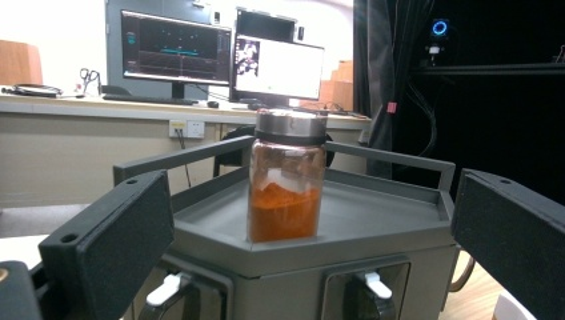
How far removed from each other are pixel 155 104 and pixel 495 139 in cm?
160.8

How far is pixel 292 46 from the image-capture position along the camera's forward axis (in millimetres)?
1887

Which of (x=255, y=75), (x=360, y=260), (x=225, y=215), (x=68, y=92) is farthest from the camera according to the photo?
(x=255, y=75)

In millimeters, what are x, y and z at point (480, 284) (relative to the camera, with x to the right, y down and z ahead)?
(266, 166, 385)

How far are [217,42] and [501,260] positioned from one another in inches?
75.58

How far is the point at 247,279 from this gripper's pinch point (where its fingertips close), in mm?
104

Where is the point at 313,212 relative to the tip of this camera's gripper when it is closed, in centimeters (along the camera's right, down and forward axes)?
(1.5, 3.3, 11.4)

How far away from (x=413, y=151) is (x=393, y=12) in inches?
28.73

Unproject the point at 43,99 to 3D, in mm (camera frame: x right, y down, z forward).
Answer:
(-1024, -263, 1231)

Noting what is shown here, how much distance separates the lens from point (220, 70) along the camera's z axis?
182.9 cm

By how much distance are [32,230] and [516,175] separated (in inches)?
90.48

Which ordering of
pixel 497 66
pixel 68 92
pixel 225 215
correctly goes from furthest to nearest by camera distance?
pixel 68 92, pixel 497 66, pixel 225 215

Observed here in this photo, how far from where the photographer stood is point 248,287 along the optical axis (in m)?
0.185

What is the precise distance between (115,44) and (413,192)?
11.382ft

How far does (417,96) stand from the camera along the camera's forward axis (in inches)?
59.82

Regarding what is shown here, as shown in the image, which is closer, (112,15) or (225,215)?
(225,215)

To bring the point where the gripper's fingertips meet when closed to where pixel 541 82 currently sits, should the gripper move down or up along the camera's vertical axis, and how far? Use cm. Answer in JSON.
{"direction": "up", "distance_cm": 29.9}

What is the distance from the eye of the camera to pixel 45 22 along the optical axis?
2763 millimetres

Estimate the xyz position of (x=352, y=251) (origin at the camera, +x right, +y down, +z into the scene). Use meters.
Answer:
(0.051, 0.066, 0.209)

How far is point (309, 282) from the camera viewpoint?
20.2 cm

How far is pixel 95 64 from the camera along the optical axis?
9.728ft

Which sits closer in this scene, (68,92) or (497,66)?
(497,66)

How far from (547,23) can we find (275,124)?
140.0cm

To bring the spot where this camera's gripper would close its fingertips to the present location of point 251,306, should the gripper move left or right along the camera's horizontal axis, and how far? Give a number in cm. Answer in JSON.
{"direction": "left", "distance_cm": 3.0}

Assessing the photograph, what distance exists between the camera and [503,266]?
0.077 meters

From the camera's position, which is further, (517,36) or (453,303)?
(517,36)

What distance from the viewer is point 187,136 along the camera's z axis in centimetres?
151.6
